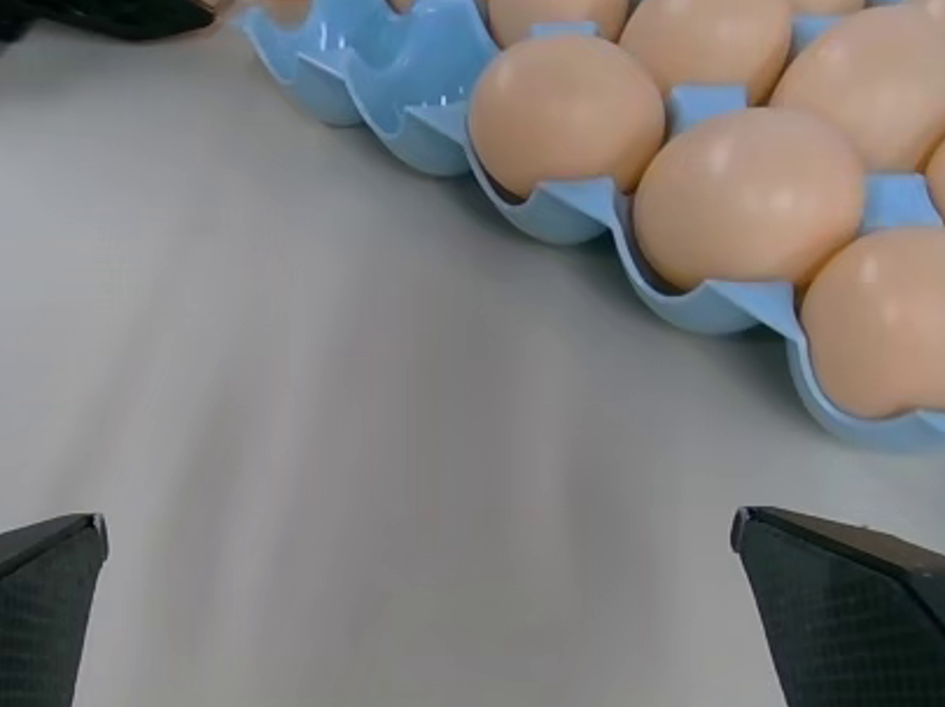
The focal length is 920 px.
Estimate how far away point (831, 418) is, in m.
0.19
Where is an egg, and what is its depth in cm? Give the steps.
Pixel: (565, 108)
Opposite edges: (469, 119), (662, 111)
Apparent size = √((662 − 469)² + (119 − 111)²) = 193 px
Real size ≈ 4.6 cm
Distance = focal length × real size ÷ apparent size = 920 × 4.6 ÷ 193 = 21.9 cm
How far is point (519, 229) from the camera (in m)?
0.24
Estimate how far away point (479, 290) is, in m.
0.24
